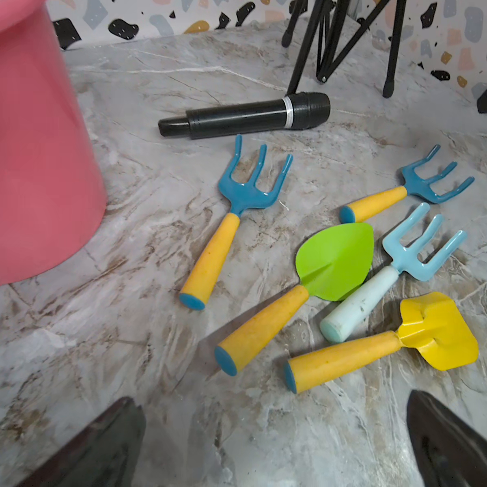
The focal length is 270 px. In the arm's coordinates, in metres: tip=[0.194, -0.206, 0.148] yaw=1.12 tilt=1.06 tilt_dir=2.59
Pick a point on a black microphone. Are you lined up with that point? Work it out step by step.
Black microphone: pixel (300, 110)
Spot straight below the gripper: (243, 429)
Error right in the image ≈ 0.051 m
Error up in the image ≈ 0.348 m
Image right, in the arm's axes = (cos(yaw), sin(yaw)) = (cos(1.12), sin(1.12)) = (0.436, 0.900)
Image up, in the arm's axes = (-sin(yaw), cos(yaw)) = (-0.900, 0.436)
Move = error right · image right + error up · image up = 0.051 · (0.436, 0.900) + 0.348 · (-0.900, 0.436) = (-0.291, 0.198) m
Target = tip + move = (0.194, -0.206) + (-0.291, 0.198) = (-0.097, -0.008) m
Length of the move = √((-0.291)² + 0.198²) = 0.352 m
Lined up (within 0.02 m)? 0.352 ≥ 0.02, so no
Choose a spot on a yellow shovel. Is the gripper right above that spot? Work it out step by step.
Yellow shovel: pixel (432, 330)
Spot straight below the gripper: (243, 429)
Error right in the image ≈ 0.165 m
Error up in the image ≈ 0.072 m
Image right, in the arm's axes = (cos(yaw), sin(yaw)) = (cos(1.12), sin(1.12)) = (0.436, 0.900)
Image up, in the arm's axes = (-sin(yaw), cos(yaw)) = (-0.900, 0.436)
Move = error right · image right + error up · image up = 0.165 · (0.436, 0.900) + 0.072 · (-0.900, 0.436) = (0.007, 0.180) m
Target = tip + move = (0.194, -0.206) + (0.007, 0.180) = (0.201, -0.026) m
Length of the move = √(0.007² + 0.180²) = 0.180 m
Lined up (within 0.02 m)? 0.180 ≥ 0.02, so no
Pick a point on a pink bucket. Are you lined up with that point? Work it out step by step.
Pink bucket: pixel (0, 197)
Spot straight below the gripper: (243, 429)
Error right in the image ≈ -0.166 m
Error up in the image ≈ 0.111 m
Image right, in the arm's axes = (cos(yaw), sin(yaw)) = (cos(1.12), sin(1.12)) = (0.436, 0.900)
Image up, in the arm's axes = (-sin(yaw), cos(yaw)) = (-0.900, 0.436)
Move = error right · image right + error up · image up = -0.166 · (0.436, 0.900) + 0.111 · (-0.900, 0.436) = (-0.172, -0.101) m
Target = tip + move = (0.194, -0.206) + (-0.172, -0.101) = (0.022, -0.307) m
Length of the move = √((-0.172)² + (-0.101)²) = 0.199 m
Lined up (within 0.02 m)? 0.199 ≥ 0.02, so no
